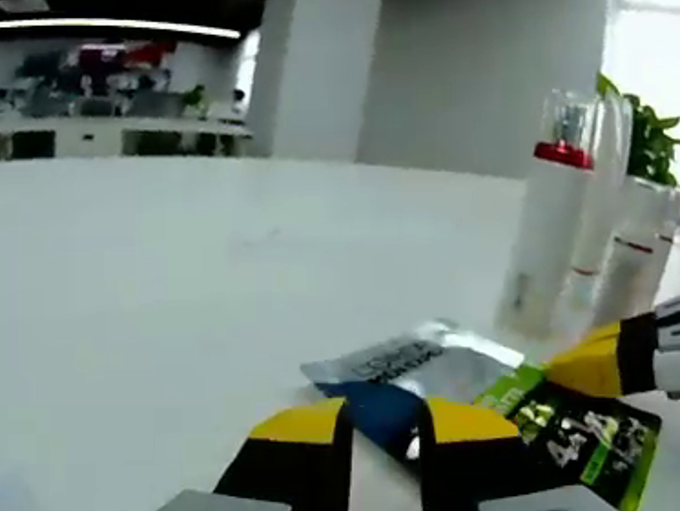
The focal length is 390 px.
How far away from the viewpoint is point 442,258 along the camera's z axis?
1.255 ft

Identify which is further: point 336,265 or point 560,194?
point 336,265

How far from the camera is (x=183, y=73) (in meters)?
4.603

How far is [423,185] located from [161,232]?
0.658 meters

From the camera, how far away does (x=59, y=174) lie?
52.6cm

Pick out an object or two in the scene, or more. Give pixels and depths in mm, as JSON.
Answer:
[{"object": "white table", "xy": [139, 311], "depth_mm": 213}]

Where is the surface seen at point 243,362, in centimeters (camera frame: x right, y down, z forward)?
(-5.0, 5.5, 18.9)

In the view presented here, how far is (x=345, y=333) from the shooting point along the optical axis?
9.00 inches

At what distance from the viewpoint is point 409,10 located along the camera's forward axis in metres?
3.108

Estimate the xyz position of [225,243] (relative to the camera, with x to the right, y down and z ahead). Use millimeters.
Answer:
(-106, -10, 346)

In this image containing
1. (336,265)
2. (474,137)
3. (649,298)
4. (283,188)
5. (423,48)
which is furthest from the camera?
(423,48)

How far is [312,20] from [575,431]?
9.145 feet

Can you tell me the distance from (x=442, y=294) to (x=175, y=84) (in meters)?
5.446

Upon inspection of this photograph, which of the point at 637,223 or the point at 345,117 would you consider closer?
the point at 637,223

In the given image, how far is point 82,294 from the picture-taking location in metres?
0.214

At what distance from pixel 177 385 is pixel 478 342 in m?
0.175

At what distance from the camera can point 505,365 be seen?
203 mm

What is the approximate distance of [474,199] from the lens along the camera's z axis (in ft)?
2.533
